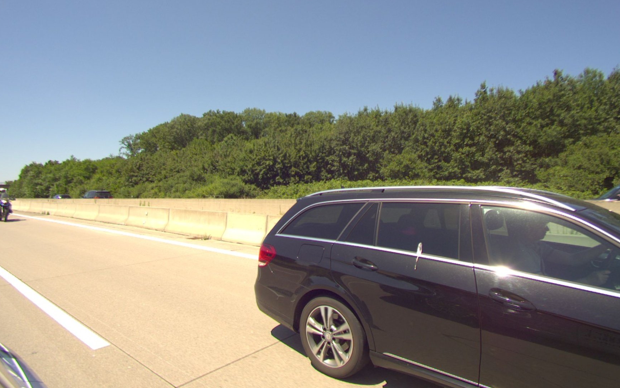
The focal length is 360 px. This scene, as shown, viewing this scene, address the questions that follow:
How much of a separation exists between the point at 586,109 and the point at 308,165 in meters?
37.6

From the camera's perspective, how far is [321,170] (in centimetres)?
6084

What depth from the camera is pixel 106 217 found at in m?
16.8

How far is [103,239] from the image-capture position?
1129 centimetres

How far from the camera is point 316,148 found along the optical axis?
59.7 metres

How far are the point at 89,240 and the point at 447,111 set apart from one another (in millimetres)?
52302

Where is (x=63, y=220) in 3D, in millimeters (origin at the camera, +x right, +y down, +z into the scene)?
(-13596, 1418, 19420)

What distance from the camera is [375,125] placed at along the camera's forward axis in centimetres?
5979

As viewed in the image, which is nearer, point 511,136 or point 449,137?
point 511,136

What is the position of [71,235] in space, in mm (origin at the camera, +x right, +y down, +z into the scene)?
(-8380, 1406, 12374)

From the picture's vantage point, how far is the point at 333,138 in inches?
2351

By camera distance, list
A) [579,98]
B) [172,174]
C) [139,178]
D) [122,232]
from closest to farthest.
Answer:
[122,232]
[579,98]
[172,174]
[139,178]

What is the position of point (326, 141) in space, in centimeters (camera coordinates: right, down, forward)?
(283, -850, 5992)

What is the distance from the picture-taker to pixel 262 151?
2233 inches

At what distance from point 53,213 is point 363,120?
4983 centimetres

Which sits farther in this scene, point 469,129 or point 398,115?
point 398,115

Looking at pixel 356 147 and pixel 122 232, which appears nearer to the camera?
pixel 122 232

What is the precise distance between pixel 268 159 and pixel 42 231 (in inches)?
1656

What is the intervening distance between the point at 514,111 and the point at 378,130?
18.6 metres

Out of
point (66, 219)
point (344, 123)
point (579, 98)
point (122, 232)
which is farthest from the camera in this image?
point (344, 123)

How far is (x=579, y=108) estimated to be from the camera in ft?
137

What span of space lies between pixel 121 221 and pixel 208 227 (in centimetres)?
646

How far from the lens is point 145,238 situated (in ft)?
37.4
